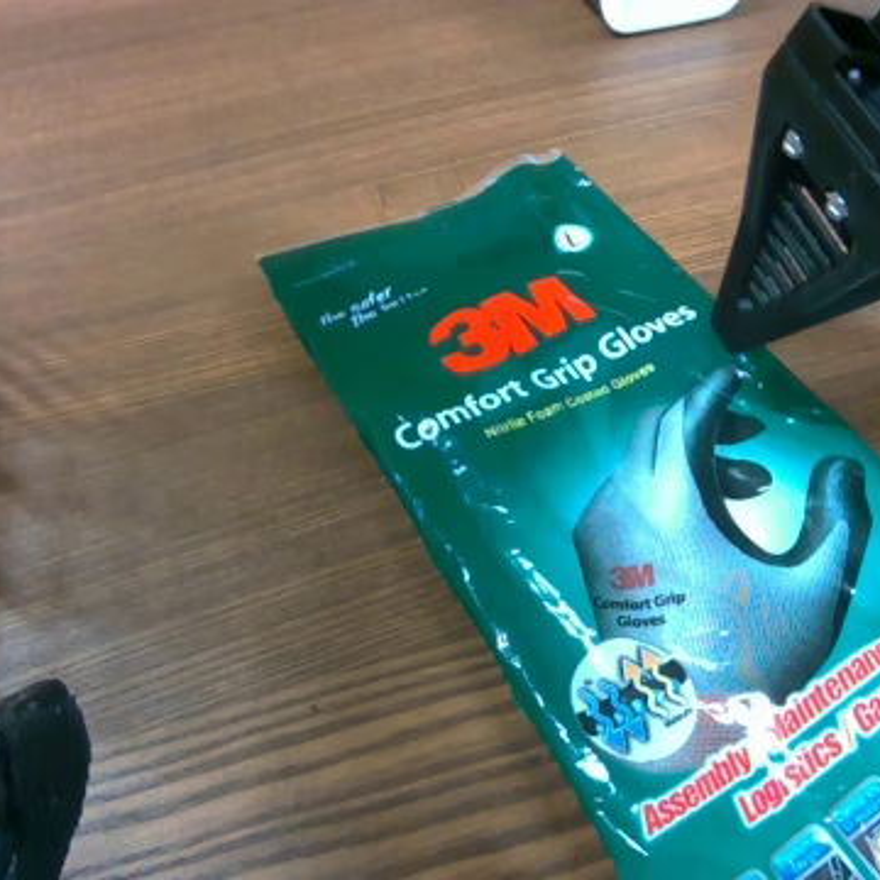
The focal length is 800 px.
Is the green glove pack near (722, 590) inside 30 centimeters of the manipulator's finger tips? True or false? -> true
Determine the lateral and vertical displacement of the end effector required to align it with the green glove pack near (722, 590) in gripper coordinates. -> 6.1 centimeters right, then 5.9 centimeters down
